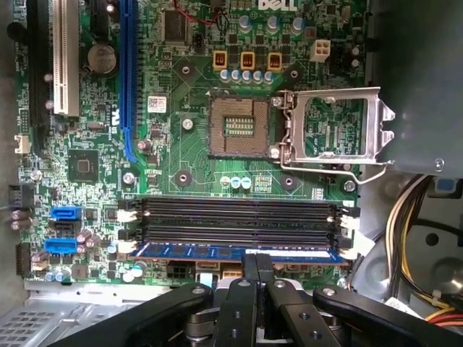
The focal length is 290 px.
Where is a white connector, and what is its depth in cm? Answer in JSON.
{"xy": [66, 100], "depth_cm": 18.5}
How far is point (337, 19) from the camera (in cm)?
19.5
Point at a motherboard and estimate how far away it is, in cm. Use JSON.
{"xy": [150, 137], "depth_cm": 20.2}
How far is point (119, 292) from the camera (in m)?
0.224
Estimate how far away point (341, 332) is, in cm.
10.0
